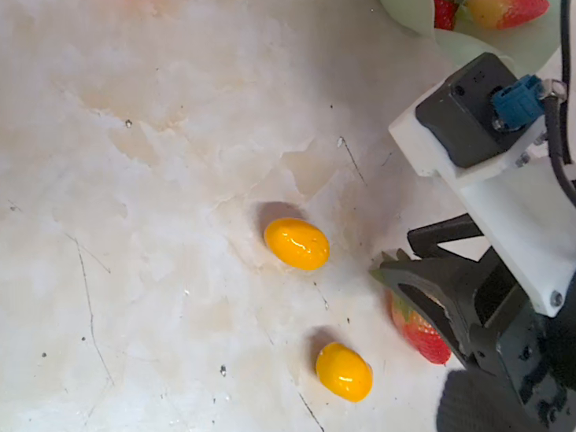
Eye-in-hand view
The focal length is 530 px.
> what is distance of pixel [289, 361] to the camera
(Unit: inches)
around 12.3 in
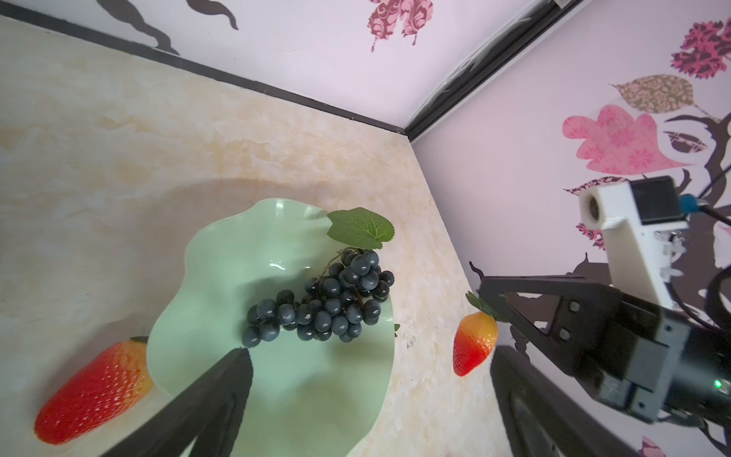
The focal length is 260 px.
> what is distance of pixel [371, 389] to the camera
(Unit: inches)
around 10.3 in
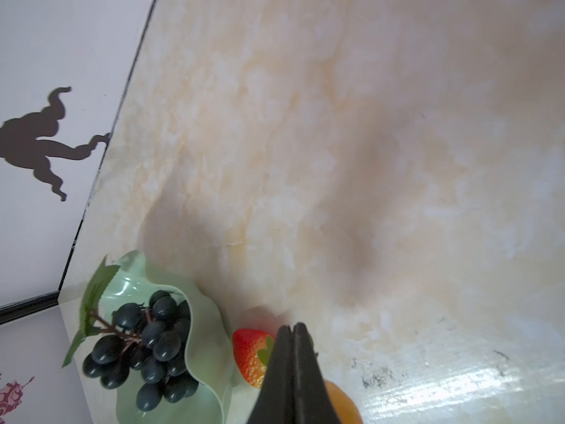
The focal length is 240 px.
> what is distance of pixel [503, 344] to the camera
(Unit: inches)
around 4.9 in
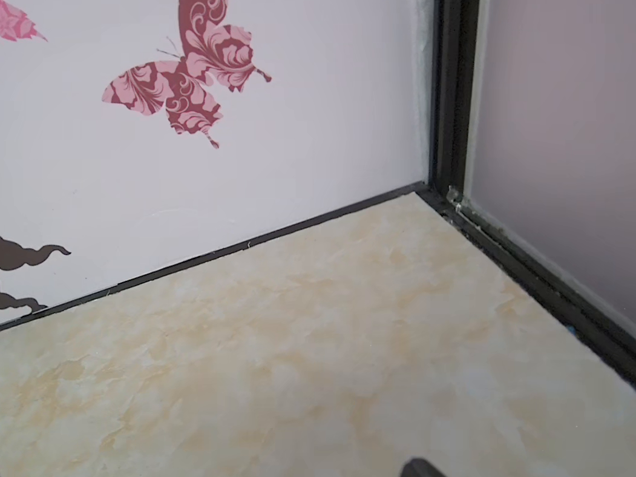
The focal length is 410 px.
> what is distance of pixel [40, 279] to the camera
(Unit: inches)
around 18.5 in
